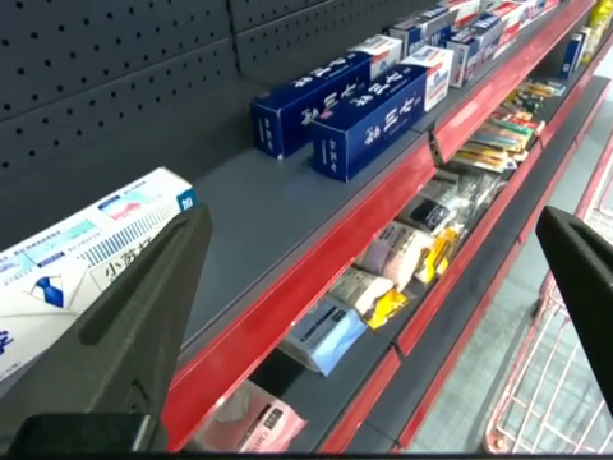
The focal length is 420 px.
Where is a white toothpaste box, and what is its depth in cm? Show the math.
Pixel: (432, 58)
Endpoints: (423, 47), (445, 94)
Span in the image = sqrt((445 - 423)**2 + (94 - 47)**2) = 52 px
True span ~ 6.2 cm
Depth = focal length * true span / span in the image = 420 * 6.2 / 52 = 50.1 cm
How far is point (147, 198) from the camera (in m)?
0.296
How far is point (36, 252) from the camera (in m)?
0.263
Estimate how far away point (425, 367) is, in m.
1.152
